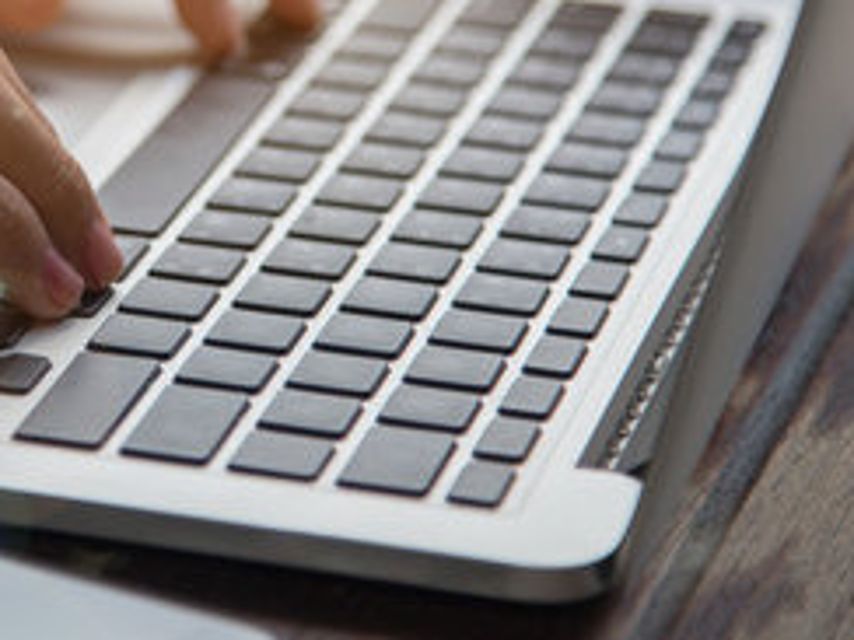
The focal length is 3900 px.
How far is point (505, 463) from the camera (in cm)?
73.1
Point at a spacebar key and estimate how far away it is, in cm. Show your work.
Position in the image: (180, 152)
Edges: (113, 225), (250, 82)
Size in the image = sqrt((250 - 113)^2 + (225 - 82)^2) = 198 px
Actual size: about 4.4 cm
Distance from the camera = focal length * actual size / size in the image = 3900 * 4.4 / 198 = 86.7 cm
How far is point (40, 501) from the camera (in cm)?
72.8
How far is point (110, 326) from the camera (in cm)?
78.2
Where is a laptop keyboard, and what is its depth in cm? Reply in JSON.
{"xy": [372, 243], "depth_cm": 82.2}
